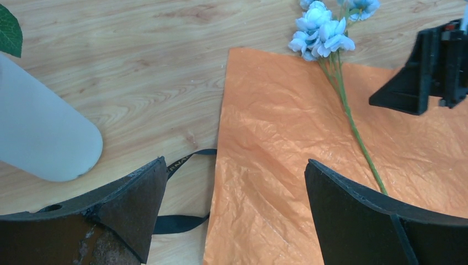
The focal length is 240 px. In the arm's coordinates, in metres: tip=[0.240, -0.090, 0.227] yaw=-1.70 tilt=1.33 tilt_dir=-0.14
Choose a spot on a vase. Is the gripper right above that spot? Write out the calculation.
Vase: at (51, 139)
Spot straight below the gripper: (226, 208)
Error right in the picture ≈ -0.204 m
Error up in the picture ≈ 0.059 m
Picture right, in the arm's axes = (cos(yaw), sin(yaw)) = (cos(-1.70), sin(-1.70)) = (-0.129, -0.992)
Picture up, in the arm's axes = (-sin(yaw), cos(yaw)) = (0.992, -0.129)
Move = error right × picture right + error up × picture up = -0.204 × (-0.129, -0.992) + 0.059 × (0.992, -0.129) = (0.085, 0.195) m
Target = tip + move = (0.240, -0.090) + (0.085, 0.195) = (0.325, 0.105) m
Distance to move = √(0.085² + 0.195²) = 0.213 m
Lined up (within 0.02 m)? 0.213 ≥ 0.02, so no
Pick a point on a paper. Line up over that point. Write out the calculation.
Paper: at (285, 127)
Spot straight below the gripper: (226, 208)
Error right in the picture ≈ 0.096 m
Error up in the picture ≈ 0.138 m
Picture right, in the arm's axes = (cos(yaw), sin(yaw)) = (cos(-1.70), sin(-1.70)) = (-0.129, -0.992)
Picture up, in the arm's axes = (-sin(yaw), cos(yaw)) = (0.992, -0.129)
Move = error right × picture right + error up × picture up = 0.096 × (-0.129, -0.992) + 0.138 × (0.992, -0.129) = (0.125, -0.113) m
Target = tip + move = (0.240, -0.090) + (0.125, -0.113) = (0.365, -0.203) m
Distance to move = √(0.125² + (-0.113)²) = 0.169 m
Lined up before moving (within 0.02 m)? 0.169 ≥ 0.02, so no
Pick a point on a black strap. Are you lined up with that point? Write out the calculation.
Black strap: at (176, 223)
Spot straight below the gripper: (226, 208)
Error right in the picture ≈ -0.069 m
Error up in the picture ≈ -0.020 m
Picture right, in the arm's axes = (cos(yaw), sin(yaw)) = (cos(-1.70), sin(-1.70)) = (-0.129, -0.992)
Picture up, in the arm's axes = (-sin(yaw), cos(yaw)) = (0.992, -0.129)
Move = error right × picture right + error up × picture up = -0.069 × (-0.129, -0.992) + (-0.020) × (0.992, -0.129) = (-0.011, 0.071) m
Target = tip + move = (0.240, -0.090) + (-0.011, 0.071) = (0.229, -0.019) m
Distance to move = √((-0.011)² + 0.071²) = 0.072 m
Lined up (within 0.02 m)? 0.072 ≥ 0.02, so no
